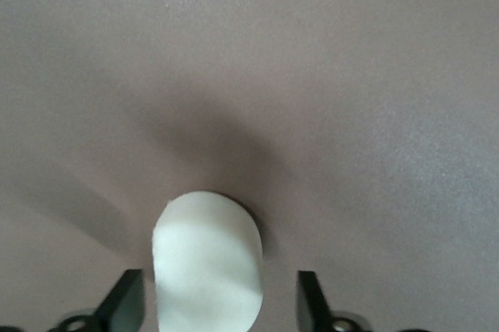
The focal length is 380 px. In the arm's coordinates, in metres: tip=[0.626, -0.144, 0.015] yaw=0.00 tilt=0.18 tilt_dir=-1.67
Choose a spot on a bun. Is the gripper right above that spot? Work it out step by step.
Bun: pixel (209, 272)
Where the gripper would land: (219, 302)
Error right in the picture: about -0.001 m
Error up in the picture: about 0.026 m
Picture right, in the arm's axes = (cos(yaw), sin(yaw)) = (cos(0.00), sin(0.00)) = (1.000, 0.000)
Picture up, in the arm's axes = (-sin(yaw), cos(yaw)) = (0.000, 1.000)
Move = error right * picture right + error up * picture up = -0.001 * (1.000, 0.000) + 0.026 * (0.000, 1.000) = (-0.001, 0.026) m
Target = tip + move = (0.626, -0.144) + (-0.001, 0.026) = (0.625, -0.118) m
Length of the move = sqrt((-0.001)^2 + 0.026^2) = 0.026 m
Lined up (within 0.02 m)? 0.026 >= 0.02, so no
